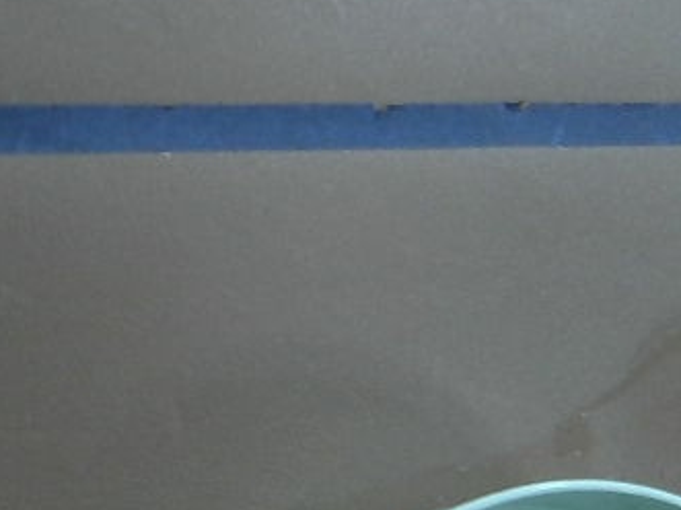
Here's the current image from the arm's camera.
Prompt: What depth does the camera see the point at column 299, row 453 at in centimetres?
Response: 19.2

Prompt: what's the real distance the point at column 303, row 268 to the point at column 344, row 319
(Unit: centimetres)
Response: 1.4

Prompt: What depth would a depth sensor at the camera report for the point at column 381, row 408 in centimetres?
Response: 19.8

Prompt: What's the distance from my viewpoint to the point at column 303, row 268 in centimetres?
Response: 19.7

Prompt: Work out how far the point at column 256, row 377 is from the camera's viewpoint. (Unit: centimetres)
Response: 19.1

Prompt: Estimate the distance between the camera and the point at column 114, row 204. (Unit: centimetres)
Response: 18.7

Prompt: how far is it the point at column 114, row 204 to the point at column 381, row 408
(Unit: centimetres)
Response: 6.9

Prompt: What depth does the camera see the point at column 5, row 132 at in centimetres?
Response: 18.2

